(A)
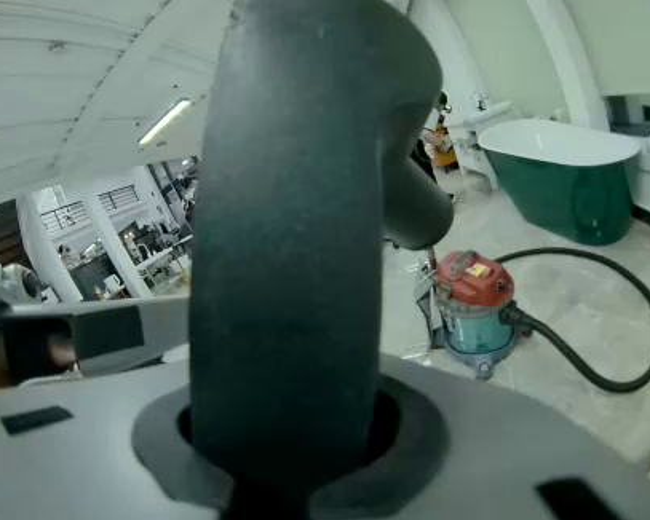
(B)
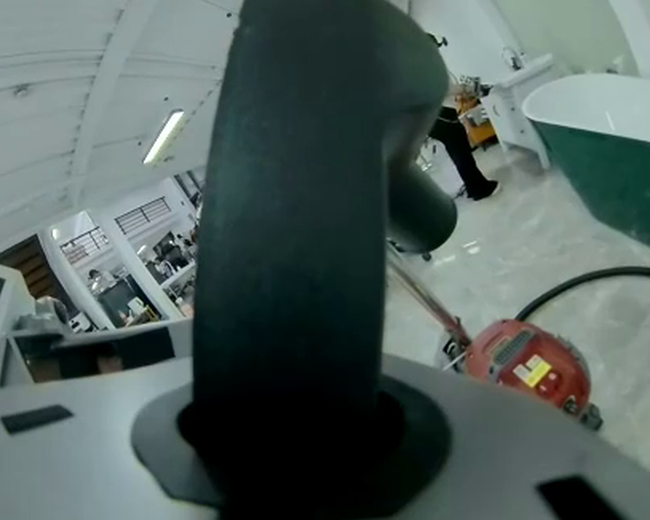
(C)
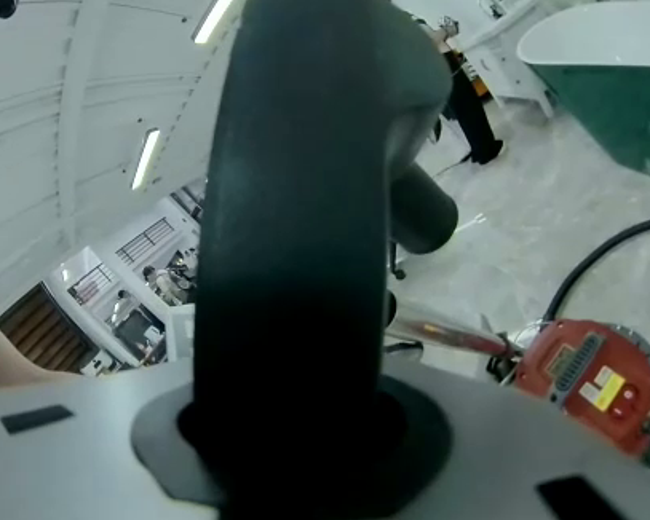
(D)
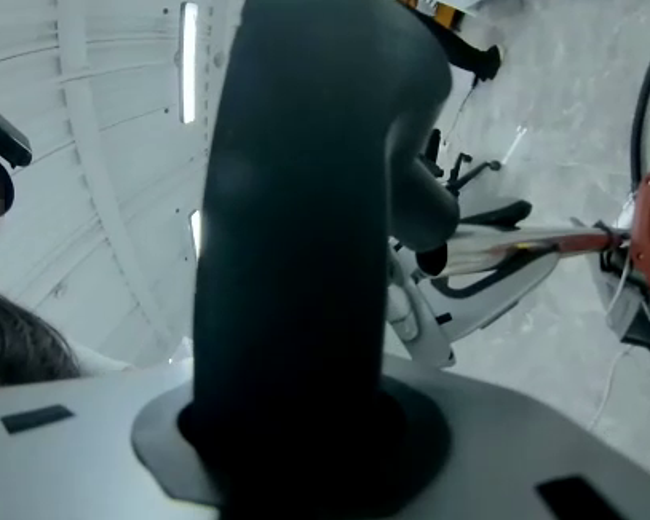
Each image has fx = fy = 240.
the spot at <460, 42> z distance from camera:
1.1 metres
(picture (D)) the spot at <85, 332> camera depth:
1.9 metres
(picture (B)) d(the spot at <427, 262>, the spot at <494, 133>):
2.2 metres
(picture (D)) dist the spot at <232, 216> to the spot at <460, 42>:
2.0 metres
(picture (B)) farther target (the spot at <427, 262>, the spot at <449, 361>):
the spot at <427, 262>
